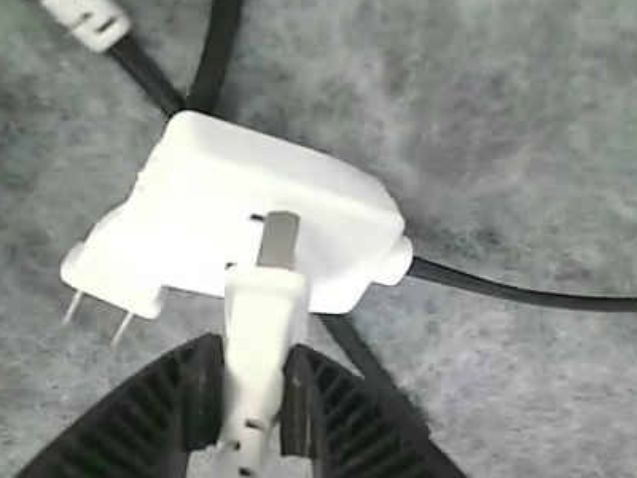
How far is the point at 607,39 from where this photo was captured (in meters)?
0.144

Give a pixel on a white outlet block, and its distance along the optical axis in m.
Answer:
(242, 225), 0.136 m

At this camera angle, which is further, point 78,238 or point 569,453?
point 569,453

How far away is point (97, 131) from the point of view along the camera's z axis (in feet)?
0.499

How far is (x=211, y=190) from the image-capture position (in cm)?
13.1

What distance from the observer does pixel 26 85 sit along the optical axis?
14.7cm

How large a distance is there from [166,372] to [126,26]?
0.223ft

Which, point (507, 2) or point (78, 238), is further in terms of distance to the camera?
point (78, 238)

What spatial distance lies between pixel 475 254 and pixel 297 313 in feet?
0.186

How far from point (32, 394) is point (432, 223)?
11.4cm

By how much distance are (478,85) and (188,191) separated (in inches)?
2.48

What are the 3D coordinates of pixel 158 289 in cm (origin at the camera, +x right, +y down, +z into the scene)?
(-3.5, 1.1, 15.8)

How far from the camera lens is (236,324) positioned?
128mm

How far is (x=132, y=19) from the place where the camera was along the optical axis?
14.1 centimetres

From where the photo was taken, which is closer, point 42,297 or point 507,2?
point 507,2

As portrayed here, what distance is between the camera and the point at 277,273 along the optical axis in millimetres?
128

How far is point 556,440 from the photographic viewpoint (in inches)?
7.86

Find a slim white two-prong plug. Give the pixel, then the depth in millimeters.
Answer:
[254,346], 128 millimeters

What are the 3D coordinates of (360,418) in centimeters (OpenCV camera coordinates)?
(0.7, 2.8, 11.1)
